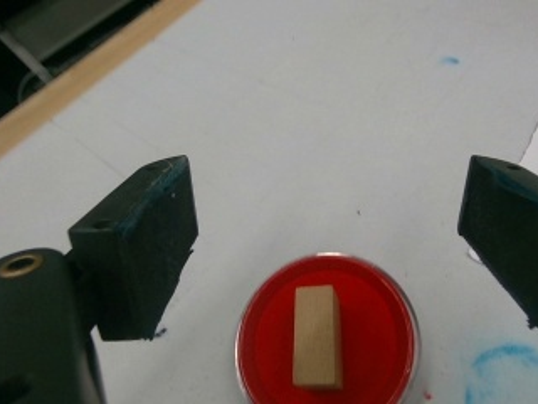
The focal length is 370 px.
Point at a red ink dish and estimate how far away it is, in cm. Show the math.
Location: (379, 329)
Opposite edges: (239, 328), (416, 328)
Apparent span = 416 - 239 = 177 px
Physical span ≈ 7.6 cm
Distance = focal length · physical span / apparent span = 370 · 7.6 / 177 = 15.9 cm
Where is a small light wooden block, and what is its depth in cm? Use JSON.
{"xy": [318, 324], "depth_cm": 13.5}
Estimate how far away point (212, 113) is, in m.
0.272
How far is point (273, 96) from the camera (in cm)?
26.8
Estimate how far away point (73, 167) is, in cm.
27.5
